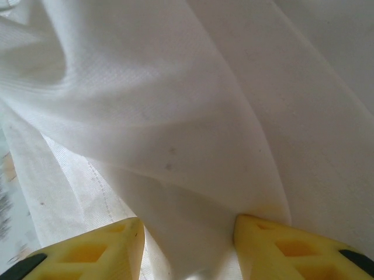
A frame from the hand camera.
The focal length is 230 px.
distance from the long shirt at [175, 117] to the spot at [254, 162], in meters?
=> about 0.041 m
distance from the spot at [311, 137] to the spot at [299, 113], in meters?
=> about 0.011 m
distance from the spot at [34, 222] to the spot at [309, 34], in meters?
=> about 0.166 m
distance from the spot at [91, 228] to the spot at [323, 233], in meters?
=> about 0.106 m
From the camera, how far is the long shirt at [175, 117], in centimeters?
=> about 10.6 cm
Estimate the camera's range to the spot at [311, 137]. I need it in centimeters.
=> about 9.4 cm
